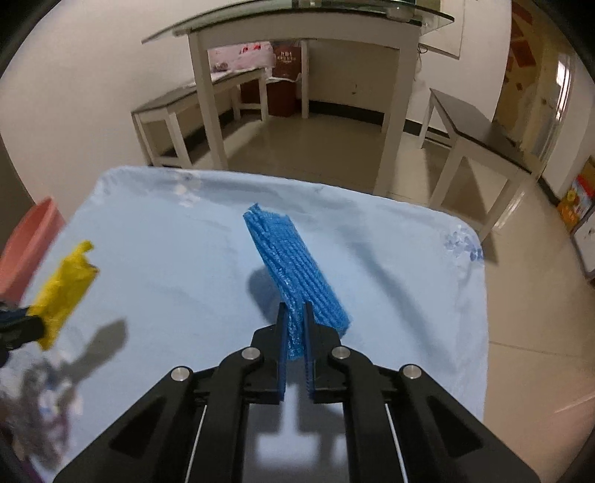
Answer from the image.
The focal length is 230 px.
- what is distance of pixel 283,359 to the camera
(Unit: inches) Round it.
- Approx. 3 inches.
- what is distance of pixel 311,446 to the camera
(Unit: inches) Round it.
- Approx. 4 inches.
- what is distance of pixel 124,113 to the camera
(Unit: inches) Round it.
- Approx. 29 inches.
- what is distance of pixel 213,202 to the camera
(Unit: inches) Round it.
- Approx. 9 inches.
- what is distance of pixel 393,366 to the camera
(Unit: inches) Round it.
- Approx. 5 inches.
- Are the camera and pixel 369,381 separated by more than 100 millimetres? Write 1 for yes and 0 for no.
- 0
